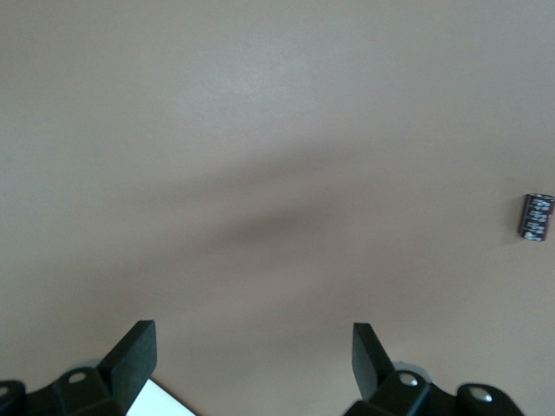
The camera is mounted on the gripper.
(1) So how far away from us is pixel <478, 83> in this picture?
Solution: Approx. 42.2 centimeters
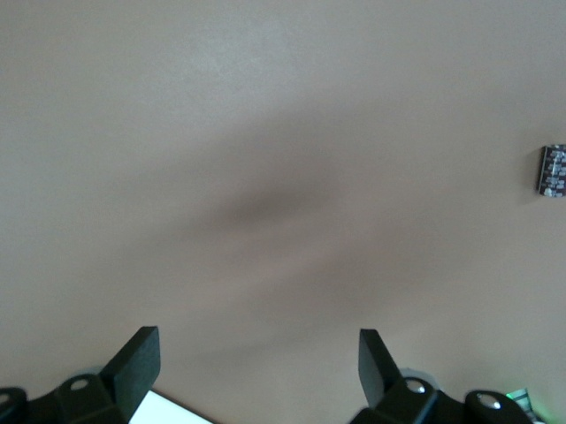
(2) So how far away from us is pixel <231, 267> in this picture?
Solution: Approx. 43.8 centimeters
